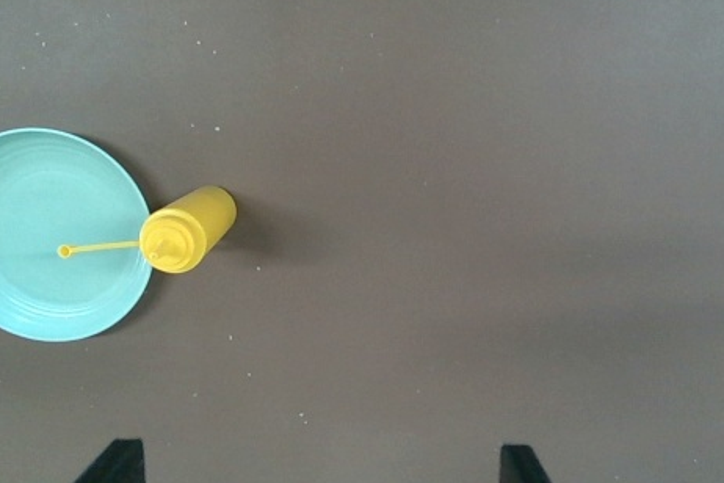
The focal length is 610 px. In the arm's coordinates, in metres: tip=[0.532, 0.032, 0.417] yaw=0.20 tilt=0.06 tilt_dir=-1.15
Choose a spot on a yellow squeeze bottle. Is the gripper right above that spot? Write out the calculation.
Yellow squeeze bottle: at (181, 232)
Where the gripper would land: (345, 223)
Error right in the picture ≈ -0.113 m
Error up in the picture ≈ 0.019 m
Picture right, in the arm's axes = (cos(yaw), sin(yaw)) = (cos(0.20), sin(0.20)) = (0.980, 0.199)
Picture up, in the arm's axes = (-sin(yaw), cos(yaw)) = (-0.199, 0.980)
Move = error right · picture right + error up · picture up = -0.113 · (0.980, 0.199) + 0.019 · (-0.199, 0.980) = (-0.115, -0.004) m
New position = tip + move = (0.532, 0.032) + (-0.115, -0.004) = (0.417, 0.028) m
Distance to move = √((-0.115)² + (-0.004)²) = 0.115 m
Lined up (within 0.02 m)? 0.115 ≥ 0.02, so no
